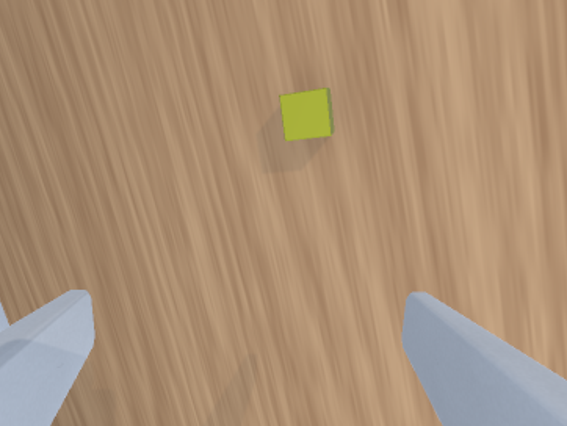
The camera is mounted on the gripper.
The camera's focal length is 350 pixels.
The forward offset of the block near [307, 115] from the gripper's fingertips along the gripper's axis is 0.081 m.
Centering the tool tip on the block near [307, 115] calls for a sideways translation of 0.028 m to the right.
